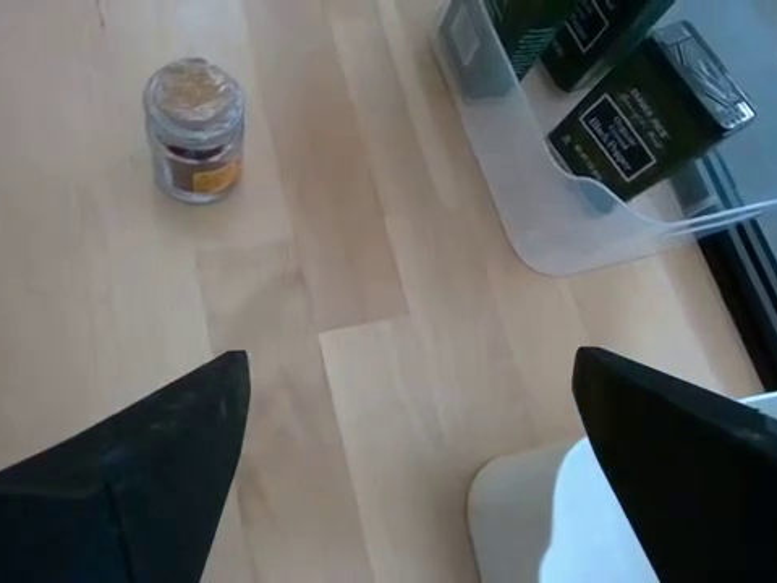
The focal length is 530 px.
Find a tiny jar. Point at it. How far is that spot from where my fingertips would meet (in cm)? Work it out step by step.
Where the fingertips would meet: pixel (407, 380), depth ≈ 10.9 cm
Tiny jar: pixel (193, 97), depth ≈ 20.2 cm
Ahead = object depth − fingertip depth = 20.2 − 10.9 = 9.3 cm
Right of the fingertips ≈ -7.4 cm
Down from the fingertips ≈ -9.3 cm
Total distance = √(ahead² + right² + down²) = √(9.3² + (-7.4)² + (-9.3)²) = 15.1 cm
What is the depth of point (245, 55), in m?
0.285
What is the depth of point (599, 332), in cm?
28.0
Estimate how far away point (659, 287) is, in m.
0.299
